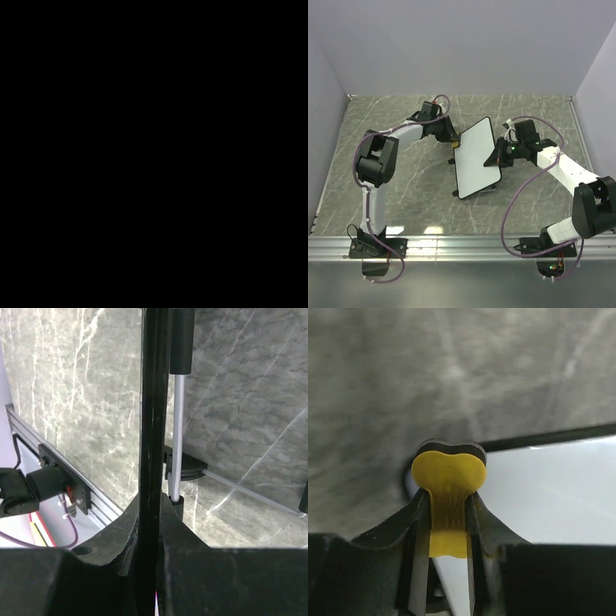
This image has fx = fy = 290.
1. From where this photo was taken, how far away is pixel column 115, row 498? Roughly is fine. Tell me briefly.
It's about 46 centimeters away.
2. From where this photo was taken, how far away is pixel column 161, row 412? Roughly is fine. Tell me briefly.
About 8 centimeters from the camera.
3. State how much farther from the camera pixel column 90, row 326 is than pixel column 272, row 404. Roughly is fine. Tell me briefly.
That's about 15 centimeters.
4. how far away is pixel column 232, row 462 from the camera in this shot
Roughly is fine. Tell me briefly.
About 26 centimeters from the camera.
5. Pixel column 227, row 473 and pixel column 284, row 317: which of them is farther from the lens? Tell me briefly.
That's pixel column 227, row 473.
